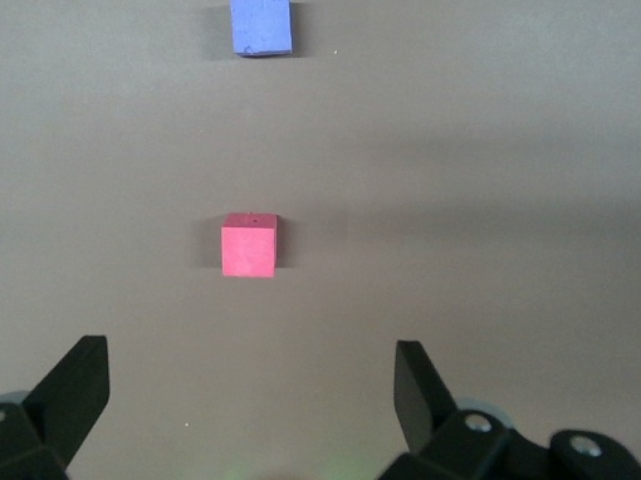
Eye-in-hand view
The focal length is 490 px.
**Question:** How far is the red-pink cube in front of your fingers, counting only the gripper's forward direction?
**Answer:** 386mm.

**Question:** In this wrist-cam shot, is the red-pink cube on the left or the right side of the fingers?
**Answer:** Left.

